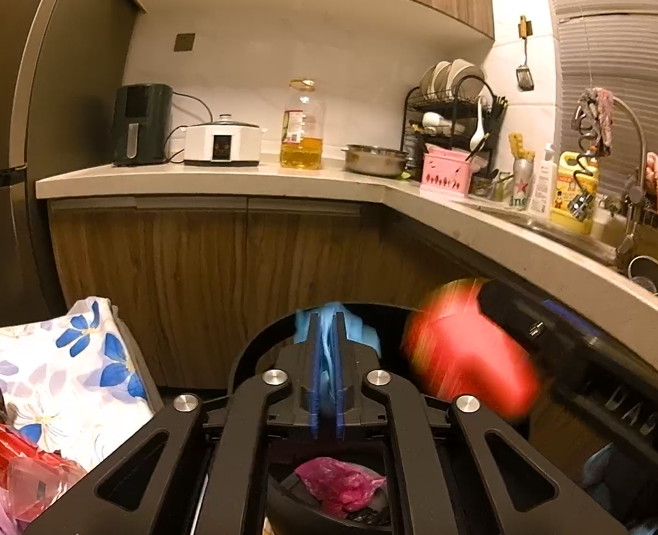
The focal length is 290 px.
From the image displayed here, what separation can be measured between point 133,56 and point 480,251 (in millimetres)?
1444

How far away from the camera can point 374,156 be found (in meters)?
1.004

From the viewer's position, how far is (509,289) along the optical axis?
10.4 centimetres

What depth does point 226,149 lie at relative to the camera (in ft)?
2.577

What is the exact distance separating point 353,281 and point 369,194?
0.250 metres

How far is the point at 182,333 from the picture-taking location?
2.418 ft

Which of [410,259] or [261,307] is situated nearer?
[410,259]

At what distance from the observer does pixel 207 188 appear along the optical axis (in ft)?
1.969

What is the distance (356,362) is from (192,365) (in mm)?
870

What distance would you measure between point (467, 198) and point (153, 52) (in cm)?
136.9

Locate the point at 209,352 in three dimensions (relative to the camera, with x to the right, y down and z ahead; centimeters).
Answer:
(-35.8, 26.1, 78.6)

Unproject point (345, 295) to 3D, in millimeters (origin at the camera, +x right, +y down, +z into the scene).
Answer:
(48, 79, 824)

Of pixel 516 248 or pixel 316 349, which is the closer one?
pixel 316 349

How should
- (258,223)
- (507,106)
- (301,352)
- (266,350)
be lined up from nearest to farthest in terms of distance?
(301,352)
(266,350)
(258,223)
(507,106)

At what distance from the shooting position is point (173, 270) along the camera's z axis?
66.2 centimetres

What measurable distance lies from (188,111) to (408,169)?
0.956m

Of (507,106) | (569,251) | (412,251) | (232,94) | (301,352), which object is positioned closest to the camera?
(301,352)

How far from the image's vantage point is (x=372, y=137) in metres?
1.201

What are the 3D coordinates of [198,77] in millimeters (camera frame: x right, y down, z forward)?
(-542, -774, 902)

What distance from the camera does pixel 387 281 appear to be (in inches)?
29.09

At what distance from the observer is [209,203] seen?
62.9cm

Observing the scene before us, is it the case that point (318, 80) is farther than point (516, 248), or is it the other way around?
point (318, 80)

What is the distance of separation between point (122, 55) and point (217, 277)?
106.1 cm
